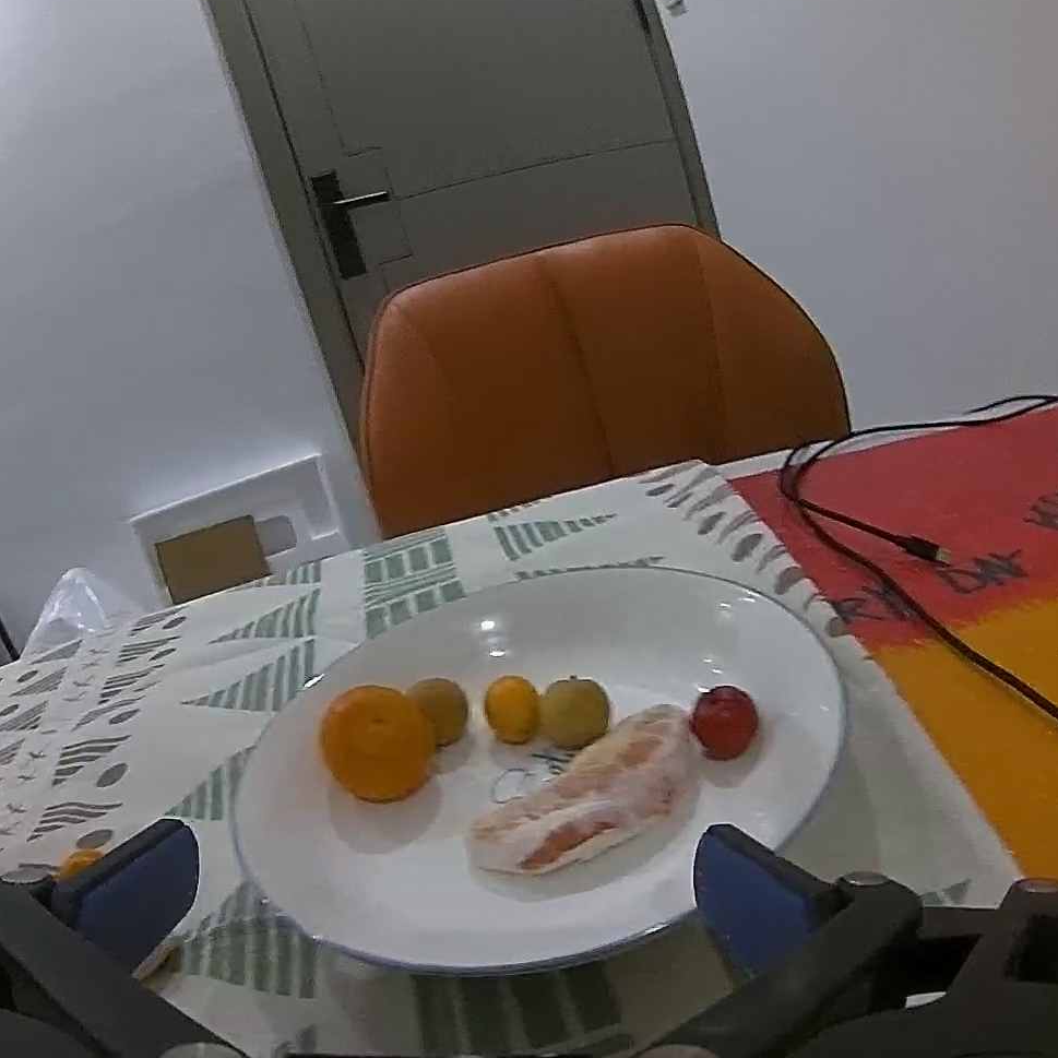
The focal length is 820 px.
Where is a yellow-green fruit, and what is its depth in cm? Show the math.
Location: (572, 709)
Opposite edges: (539, 713), (609, 713)
Size in the image = 609 - 539 = 70 px
Real size: about 2.5 cm
Distance from the camera = focal length * real size / size in the image = 820 * 2.5 / 70 = 29.3 cm
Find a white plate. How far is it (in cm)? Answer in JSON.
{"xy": [378, 881], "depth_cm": 26.0}
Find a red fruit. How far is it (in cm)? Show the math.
Location: (724, 720)
Opposite edges: (707, 691), (744, 751)
Size in the image = sqrt((744 - 707)^2 + (751 - 691)^2) = 70 px
Real size: about 2.3 cm
Distance from the camera = focal length * real size / size in the image = 820 * 2.3 / 70 = 26.9 cm
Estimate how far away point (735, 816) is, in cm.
23.4
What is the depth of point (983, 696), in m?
0.26
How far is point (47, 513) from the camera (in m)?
1.73
